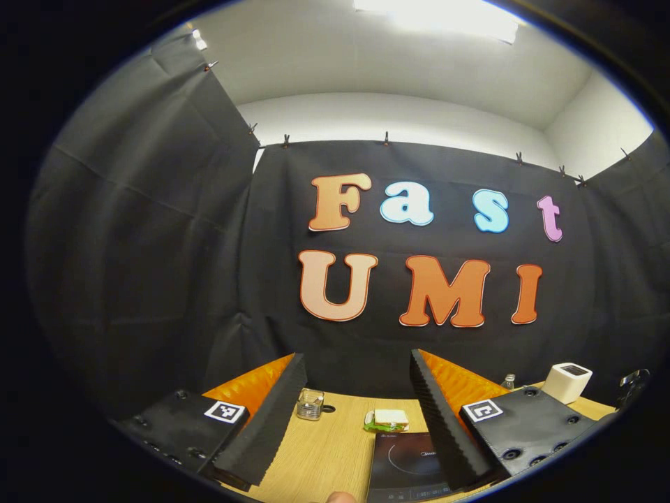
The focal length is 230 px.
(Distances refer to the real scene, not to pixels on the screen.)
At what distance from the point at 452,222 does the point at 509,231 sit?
279mm

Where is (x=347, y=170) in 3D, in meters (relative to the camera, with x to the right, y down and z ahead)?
(0.052, -0.436, 0.990)

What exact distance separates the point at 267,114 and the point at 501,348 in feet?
11.71

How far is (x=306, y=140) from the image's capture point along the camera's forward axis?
114.7cm

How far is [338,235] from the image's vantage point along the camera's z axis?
0.89 m

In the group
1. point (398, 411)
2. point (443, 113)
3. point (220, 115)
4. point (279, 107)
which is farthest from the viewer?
point (279, 107)

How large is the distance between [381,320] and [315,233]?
1.536ft

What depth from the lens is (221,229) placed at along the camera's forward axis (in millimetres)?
771

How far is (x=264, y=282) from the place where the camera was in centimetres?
89.2

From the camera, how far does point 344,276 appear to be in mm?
838

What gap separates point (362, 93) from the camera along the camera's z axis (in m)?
2.22

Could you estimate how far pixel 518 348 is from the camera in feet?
1.99

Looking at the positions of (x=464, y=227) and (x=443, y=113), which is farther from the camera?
(x=443, y=113)

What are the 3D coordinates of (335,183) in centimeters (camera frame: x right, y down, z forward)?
(-0.2, -35.2, 97.4)

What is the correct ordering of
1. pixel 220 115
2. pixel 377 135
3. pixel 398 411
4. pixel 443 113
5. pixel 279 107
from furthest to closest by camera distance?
pixel 279 107
pixel 443 113
pixel 377 135
pixel 220 115
pixel 398 411

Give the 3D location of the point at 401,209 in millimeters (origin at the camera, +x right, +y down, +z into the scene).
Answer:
(270, -197, 867)

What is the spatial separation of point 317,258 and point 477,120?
2727 millimetres

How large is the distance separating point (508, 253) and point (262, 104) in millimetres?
3640

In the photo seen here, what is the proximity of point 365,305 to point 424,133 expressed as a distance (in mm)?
2166

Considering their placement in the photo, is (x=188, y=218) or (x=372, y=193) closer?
(x=188, y=218)

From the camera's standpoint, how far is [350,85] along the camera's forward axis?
2161 mm

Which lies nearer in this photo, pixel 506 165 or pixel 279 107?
pixel 506 165

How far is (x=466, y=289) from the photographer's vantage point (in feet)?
2.33
